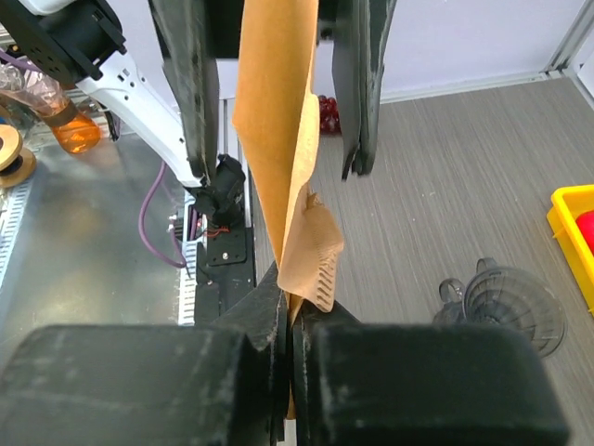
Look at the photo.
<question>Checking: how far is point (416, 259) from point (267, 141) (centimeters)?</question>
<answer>~56.8 centimeters</answer>
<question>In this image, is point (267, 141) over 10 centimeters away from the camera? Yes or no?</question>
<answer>no</answer>
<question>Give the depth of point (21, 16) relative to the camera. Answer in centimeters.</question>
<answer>~34.6 centimeters</answer>
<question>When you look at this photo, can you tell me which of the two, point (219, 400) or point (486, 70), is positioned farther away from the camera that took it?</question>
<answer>point (486, 70)</answer>
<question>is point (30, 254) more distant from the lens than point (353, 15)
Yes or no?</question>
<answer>yes</answer>
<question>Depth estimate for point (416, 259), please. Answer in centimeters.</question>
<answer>~60.6 centimeters</answer>
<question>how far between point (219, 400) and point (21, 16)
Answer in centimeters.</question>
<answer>~45.8 centimeters</answer>
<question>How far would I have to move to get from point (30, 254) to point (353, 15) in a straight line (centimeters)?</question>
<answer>~77.8 centimeters</answer>
